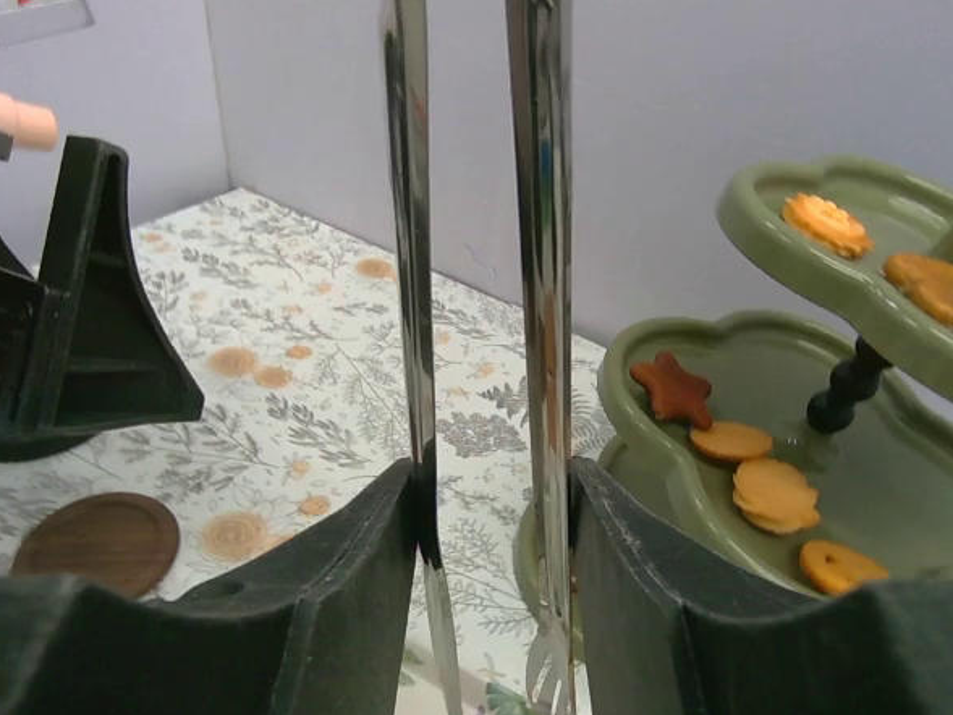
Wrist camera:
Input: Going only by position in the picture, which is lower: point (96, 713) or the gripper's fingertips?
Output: point (96, 713)
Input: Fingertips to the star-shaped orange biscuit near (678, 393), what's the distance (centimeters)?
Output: 21.5cm
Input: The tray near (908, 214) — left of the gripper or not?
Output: nope
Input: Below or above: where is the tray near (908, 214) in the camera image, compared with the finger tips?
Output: above
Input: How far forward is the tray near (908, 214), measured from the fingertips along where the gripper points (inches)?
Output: 8.2in
